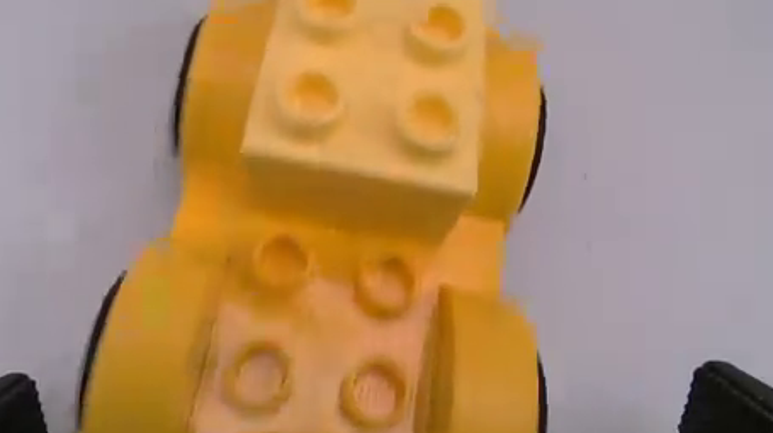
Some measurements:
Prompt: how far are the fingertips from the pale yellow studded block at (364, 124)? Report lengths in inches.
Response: 1.6 inches

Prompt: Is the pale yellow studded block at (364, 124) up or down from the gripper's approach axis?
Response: up

